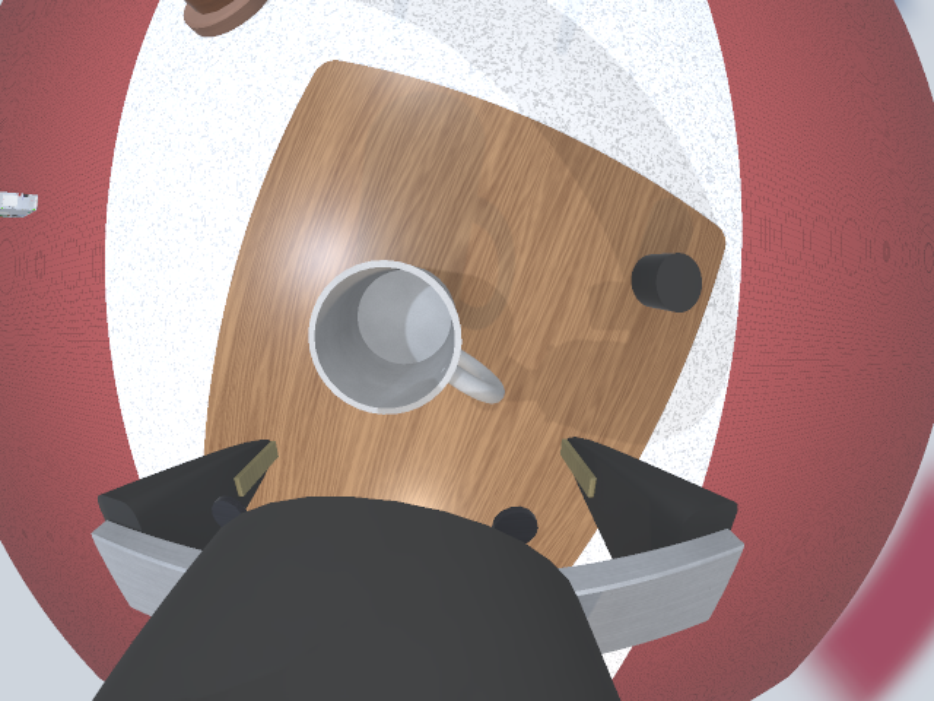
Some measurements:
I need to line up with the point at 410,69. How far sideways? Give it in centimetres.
Left: 1.7 centimetres.
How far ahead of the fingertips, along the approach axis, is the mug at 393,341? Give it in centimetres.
14.9 centimetres.
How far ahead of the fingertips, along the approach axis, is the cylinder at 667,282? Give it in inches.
4.6 inches.
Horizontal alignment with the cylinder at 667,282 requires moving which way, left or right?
Right.
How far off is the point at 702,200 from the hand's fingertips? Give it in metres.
0.294 metres.
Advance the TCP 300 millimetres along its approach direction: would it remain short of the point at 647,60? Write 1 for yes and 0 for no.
0
